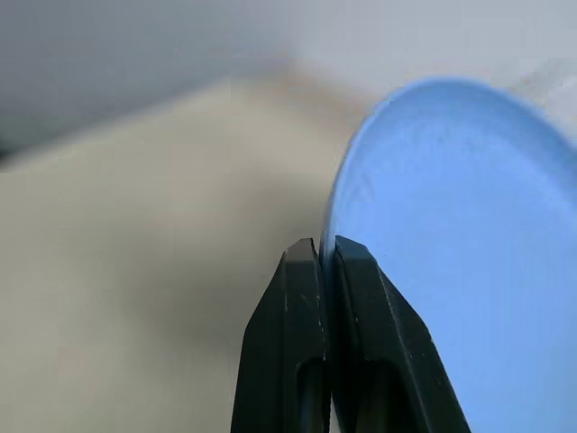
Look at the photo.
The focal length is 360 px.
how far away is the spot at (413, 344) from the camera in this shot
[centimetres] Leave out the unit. 6.3
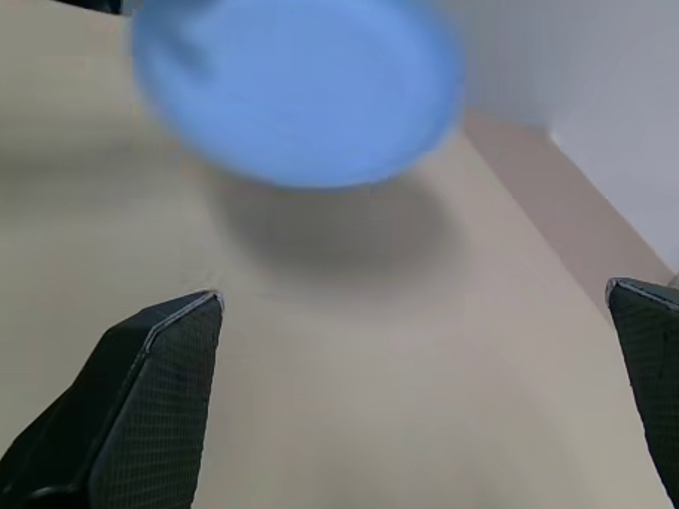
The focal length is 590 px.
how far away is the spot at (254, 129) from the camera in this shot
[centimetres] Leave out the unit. 34.4
